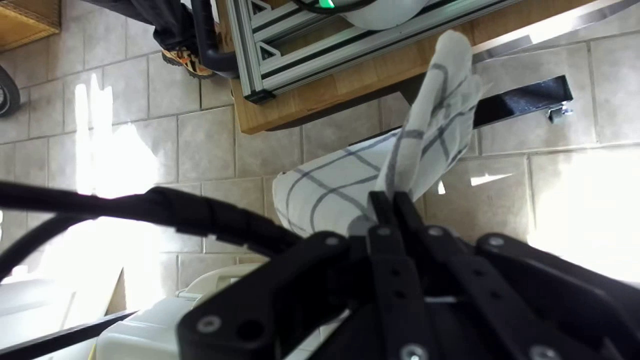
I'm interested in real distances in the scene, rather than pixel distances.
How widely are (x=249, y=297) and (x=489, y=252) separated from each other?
7.5 cm

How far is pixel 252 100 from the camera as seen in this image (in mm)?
572

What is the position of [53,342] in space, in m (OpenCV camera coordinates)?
(-0.908, 0.543, 1.242)

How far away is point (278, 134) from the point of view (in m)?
1.42

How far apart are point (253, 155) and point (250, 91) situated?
0.91 meters

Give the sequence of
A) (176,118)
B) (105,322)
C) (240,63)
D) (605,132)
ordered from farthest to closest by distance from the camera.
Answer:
1. (176,118)
2. (105,322)
3. (605,132)
4. (240,63)

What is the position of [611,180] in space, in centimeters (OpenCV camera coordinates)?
(79.4, -0.2, 101.0)

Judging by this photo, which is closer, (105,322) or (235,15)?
(235,15)

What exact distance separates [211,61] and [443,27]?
354mm

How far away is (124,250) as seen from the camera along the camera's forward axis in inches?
67.97

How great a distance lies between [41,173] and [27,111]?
374 millimetres

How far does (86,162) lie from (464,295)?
6.970 ft

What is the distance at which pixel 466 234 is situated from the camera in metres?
1.15

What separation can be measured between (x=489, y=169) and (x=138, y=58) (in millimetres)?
1592

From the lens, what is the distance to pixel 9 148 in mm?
2084

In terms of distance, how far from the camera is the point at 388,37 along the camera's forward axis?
1.615 ft

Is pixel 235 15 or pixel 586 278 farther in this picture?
pixel 235 15

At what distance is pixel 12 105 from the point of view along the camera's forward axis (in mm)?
2018

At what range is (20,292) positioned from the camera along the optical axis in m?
1.48

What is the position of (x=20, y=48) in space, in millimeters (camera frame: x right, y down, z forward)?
(-1713, -756, 2083)

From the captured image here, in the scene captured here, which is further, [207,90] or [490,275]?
[207,90]

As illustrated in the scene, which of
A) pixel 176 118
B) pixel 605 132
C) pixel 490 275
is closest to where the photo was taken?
pixel 490 275

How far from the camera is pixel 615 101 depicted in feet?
3.32
